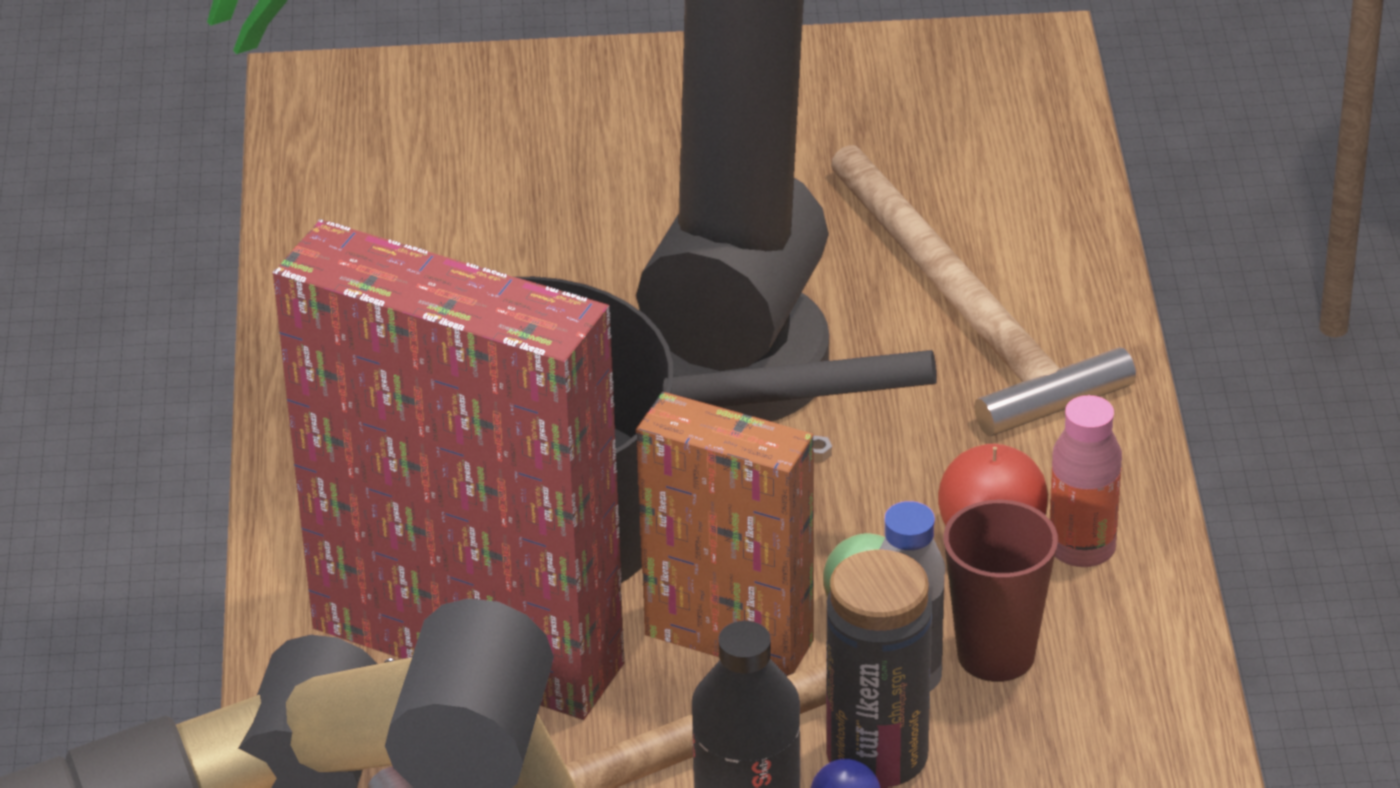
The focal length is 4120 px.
What is the distance between the camera and the nut seen at <824, 448>? Answer in a sentence. Answer: The range from the camera to the nut seen at <824, 448> is 8.9 feet.
What is the distance between the camera and the box seen at <452, 450>? Answer in a sentence. Answer: The range from the camera to the box seen at <452, 450> is 8.0 feet.
What is the distance between the camera and the cup seen at <998, 585>? Answer in a sentence. Answer: The range from the camera to the cup seen at <998, 585> is 8.2 feet.
What is the distance between the camera and the surface at <651, 664>? Answer in a sentence. Answer: The range from the camera to the surface at <651, 664> is 8.5 feet.
What is the distance between the camera and the surface at <774, 202>? Answer in a sentence. Answer: The range from the camera to the surface at <774, 202> is 8.8 feet.
